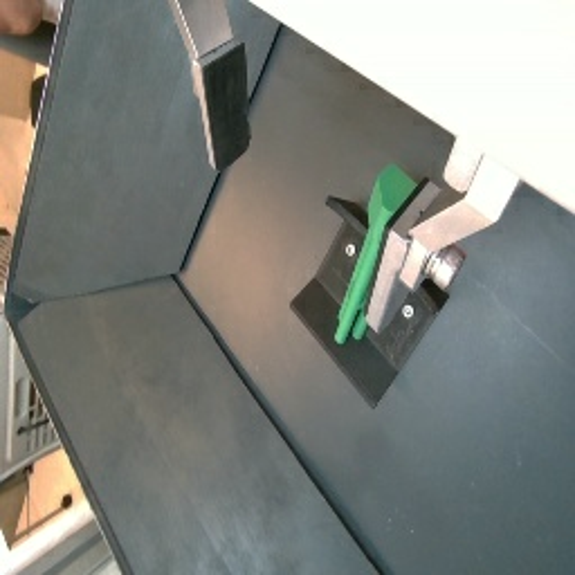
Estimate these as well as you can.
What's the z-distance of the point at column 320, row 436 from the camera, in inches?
16.6 in.

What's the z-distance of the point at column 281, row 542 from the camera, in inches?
15.5 in.

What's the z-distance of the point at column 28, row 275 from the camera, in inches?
19.4 in.

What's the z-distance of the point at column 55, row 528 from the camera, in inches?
16.9 in.

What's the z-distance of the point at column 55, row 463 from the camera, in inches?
99.2 in.

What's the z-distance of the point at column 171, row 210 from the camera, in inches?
18.7 in.

